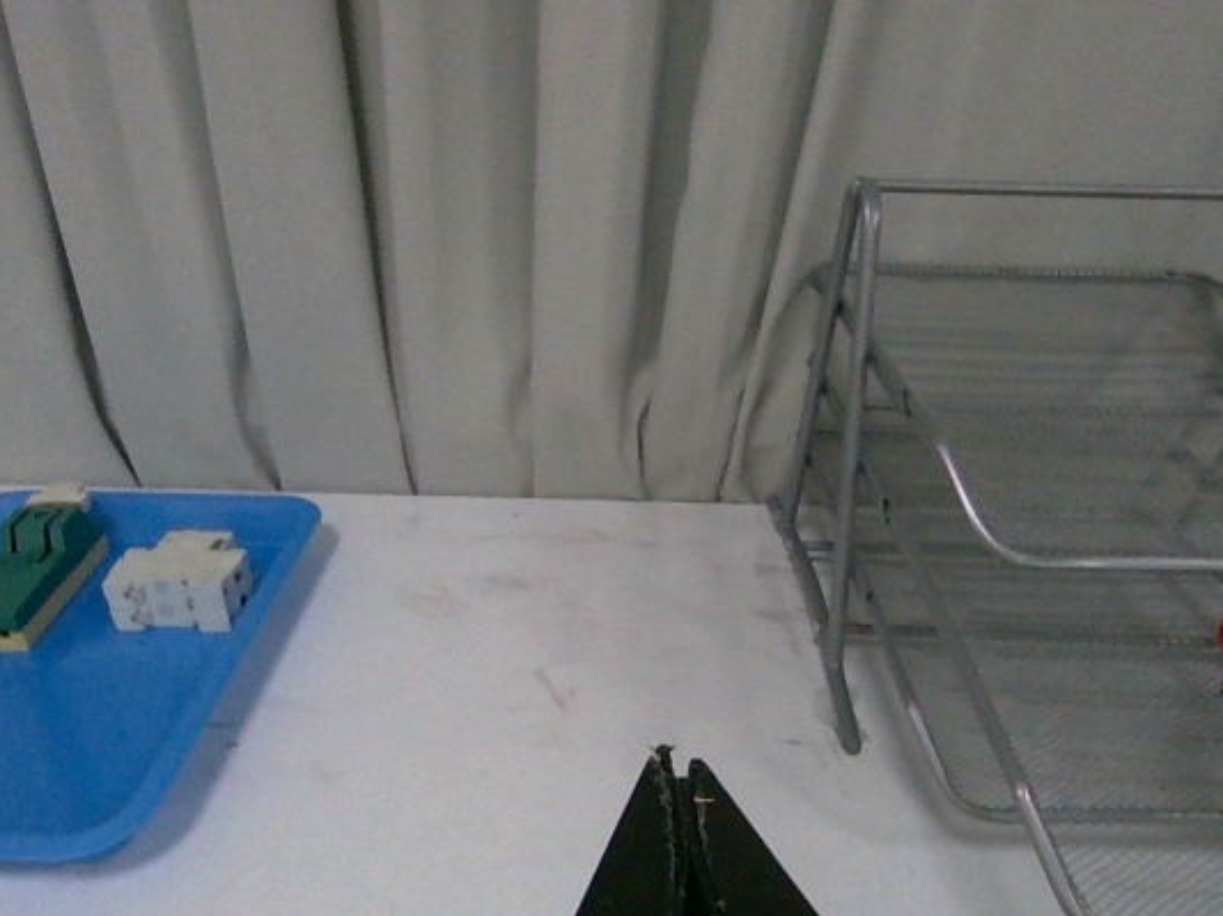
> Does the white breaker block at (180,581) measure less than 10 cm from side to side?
Yes.
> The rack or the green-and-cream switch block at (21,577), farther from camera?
Looks like the green-and-cream switch block.
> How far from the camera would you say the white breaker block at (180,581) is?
Maybe 56 cm.
